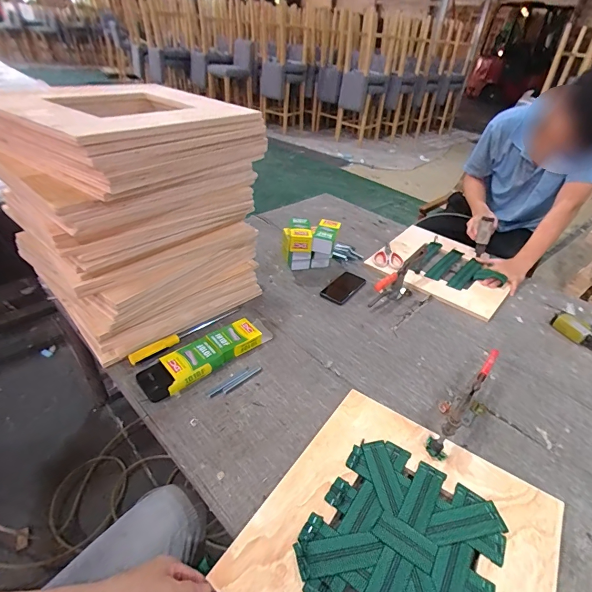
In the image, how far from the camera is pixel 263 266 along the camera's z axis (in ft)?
3.799

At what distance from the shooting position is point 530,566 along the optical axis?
1.744 feet

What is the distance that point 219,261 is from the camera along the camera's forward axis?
0.943m

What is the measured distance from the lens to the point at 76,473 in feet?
3.564

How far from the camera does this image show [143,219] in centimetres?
73.6

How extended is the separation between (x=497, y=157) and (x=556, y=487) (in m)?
1.131

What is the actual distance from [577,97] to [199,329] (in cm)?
130.3

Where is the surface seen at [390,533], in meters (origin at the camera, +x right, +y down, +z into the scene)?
(0.144, 0.363, 0.557)

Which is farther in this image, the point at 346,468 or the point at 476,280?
the point at 476,280

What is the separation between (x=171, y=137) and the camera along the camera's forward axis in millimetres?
681

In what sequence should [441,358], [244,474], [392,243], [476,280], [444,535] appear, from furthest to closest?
1. [392,243]
2. [476,280]
3. [441,358]
4. [244,474]
5. [444,535]

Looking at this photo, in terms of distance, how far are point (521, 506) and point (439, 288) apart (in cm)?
66.3

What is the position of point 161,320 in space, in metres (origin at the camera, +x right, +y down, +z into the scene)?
(-0.316, 0.058, 0.866)

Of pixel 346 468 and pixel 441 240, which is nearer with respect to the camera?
pixel 346 468

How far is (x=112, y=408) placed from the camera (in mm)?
1330

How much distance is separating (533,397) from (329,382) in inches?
18.08

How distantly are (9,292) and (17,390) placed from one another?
0.658 meters

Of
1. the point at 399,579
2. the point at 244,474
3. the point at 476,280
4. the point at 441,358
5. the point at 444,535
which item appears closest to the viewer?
the point at 399,579

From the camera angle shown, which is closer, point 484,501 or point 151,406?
point 484,501

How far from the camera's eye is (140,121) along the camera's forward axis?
64.6 centimetres

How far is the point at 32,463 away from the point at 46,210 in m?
0.961

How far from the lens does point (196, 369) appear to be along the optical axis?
777mm

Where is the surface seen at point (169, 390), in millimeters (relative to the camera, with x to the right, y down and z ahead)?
(-257, 192, 751)
